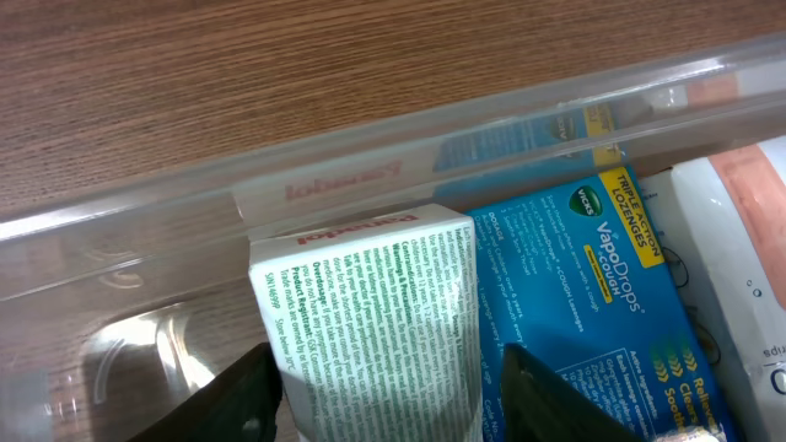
Looking at this photo's reflection in a mirror, which side of the picture is the blue lozenge carton at (x=577, y=292) on, left or right?
left
Swinging the camera left or right: which one points it more at the blue lozenge carton at (x=577, y=292)?
right
